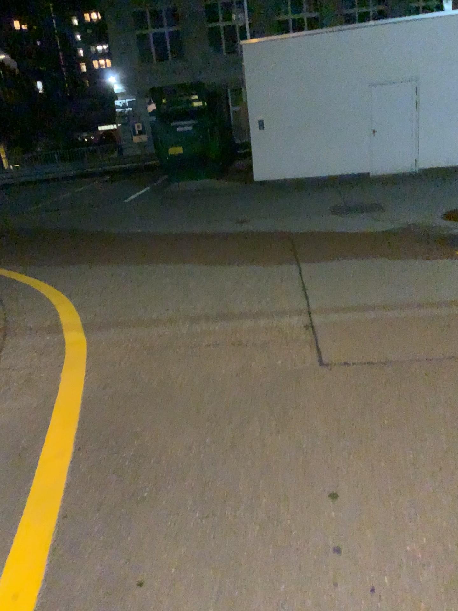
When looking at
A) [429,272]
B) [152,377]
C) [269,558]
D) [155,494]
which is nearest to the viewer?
[269,558]

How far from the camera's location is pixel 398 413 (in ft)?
8.12

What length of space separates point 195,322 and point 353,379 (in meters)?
1.53

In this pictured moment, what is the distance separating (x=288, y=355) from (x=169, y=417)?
927 mm

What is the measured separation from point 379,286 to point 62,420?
285 centimetres

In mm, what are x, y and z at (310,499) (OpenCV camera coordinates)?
(323, 786, 1997)

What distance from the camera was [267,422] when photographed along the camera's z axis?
2.53m

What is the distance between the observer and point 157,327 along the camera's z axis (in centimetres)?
402

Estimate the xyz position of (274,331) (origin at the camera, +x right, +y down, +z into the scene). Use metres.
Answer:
(0.33, 0.24, 3.64)

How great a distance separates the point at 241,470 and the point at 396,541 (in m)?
0.70

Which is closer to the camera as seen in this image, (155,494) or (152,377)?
(155,494)

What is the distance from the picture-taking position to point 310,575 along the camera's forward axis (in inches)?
66.0

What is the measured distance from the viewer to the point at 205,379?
305 centimetres

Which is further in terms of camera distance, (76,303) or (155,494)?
(76,303)

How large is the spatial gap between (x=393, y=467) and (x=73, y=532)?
131 cm

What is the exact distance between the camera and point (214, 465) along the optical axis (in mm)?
2262

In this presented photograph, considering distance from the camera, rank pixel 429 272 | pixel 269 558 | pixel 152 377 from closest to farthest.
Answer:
1. pixel 269 558
2. pixel 152 377
3. pixel 429 272

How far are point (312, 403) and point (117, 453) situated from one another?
1.02 m

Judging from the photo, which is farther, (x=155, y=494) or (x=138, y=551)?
(x=155, y=494)

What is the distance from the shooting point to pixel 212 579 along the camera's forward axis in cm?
170

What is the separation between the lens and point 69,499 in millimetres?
2172

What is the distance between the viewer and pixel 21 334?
425 centimetres

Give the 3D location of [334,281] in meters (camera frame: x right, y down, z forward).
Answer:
(0.98, -0.16, 4.70)
